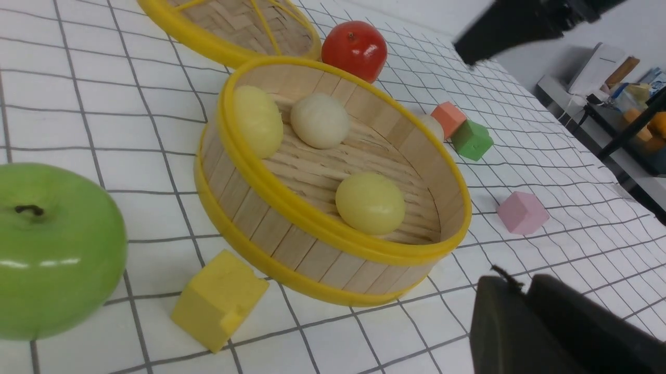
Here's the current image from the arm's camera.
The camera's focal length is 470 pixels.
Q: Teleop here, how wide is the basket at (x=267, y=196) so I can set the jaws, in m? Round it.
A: It measures about 0.19 m.
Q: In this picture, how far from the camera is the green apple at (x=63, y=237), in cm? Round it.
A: The depth is 19 cm.
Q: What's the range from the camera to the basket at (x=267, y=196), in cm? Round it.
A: It's roughly 29 cm from the lens.
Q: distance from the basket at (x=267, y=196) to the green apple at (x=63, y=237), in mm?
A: Best guess: 118 mm.
